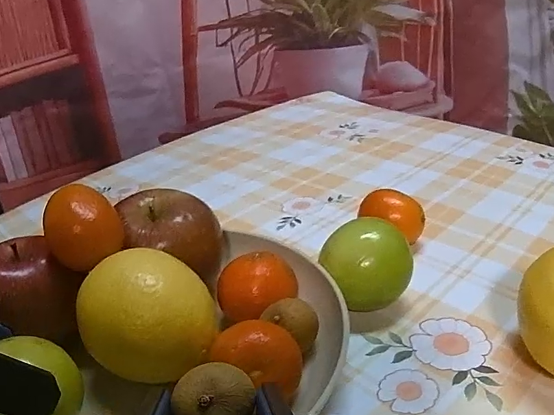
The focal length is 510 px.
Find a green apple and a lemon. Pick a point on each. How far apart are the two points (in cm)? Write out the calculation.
Green apple: pixel (367, 254), depth ≈ 23.4 cm
Lemon: pixel (146, 316), depth ≈ 19.6 cm
Gap across the image ≈ 10.1 cm
Depth gap = 23.4 - 19.6 = 3.8 cm
Straight-line distance = √(gap across the image² + depth gap²) = √(10.1² + 3.8²) = 10.8 cm
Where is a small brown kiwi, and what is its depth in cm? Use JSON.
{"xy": [215, 396], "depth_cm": 13.9}
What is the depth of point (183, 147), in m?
0.53
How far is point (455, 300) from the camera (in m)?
0.25
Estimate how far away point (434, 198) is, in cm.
34.9
